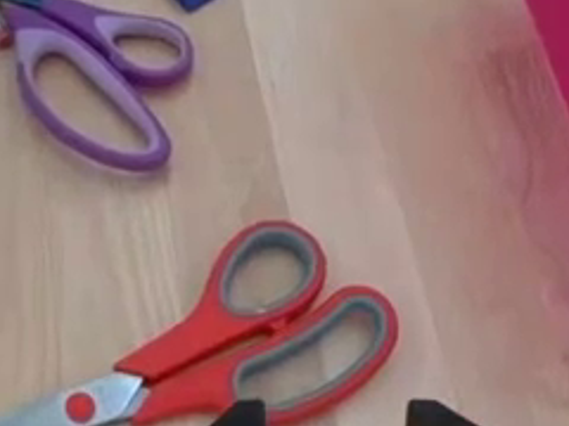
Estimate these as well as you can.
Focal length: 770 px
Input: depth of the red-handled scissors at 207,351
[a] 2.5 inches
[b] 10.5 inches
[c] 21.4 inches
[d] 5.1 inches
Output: b
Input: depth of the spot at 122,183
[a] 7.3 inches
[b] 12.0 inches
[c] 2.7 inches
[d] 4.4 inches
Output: b
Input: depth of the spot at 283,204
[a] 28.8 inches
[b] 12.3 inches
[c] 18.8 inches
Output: b
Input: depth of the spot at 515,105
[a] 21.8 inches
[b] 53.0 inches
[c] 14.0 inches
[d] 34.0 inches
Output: c
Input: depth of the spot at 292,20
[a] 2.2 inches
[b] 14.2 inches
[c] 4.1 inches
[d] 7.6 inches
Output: b
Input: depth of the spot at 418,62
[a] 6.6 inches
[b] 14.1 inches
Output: b
